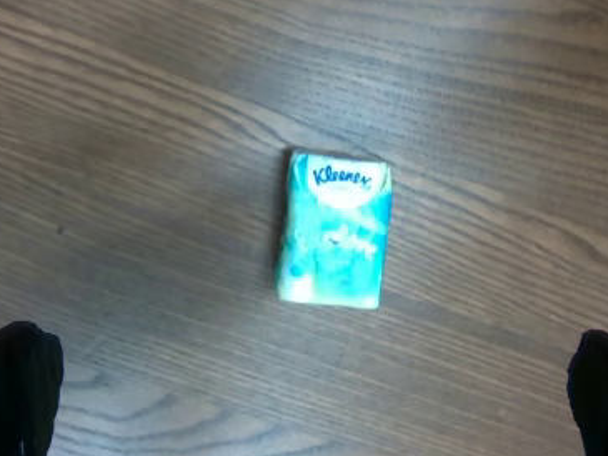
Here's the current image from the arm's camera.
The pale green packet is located 174 mm from the end effector's fingertips.
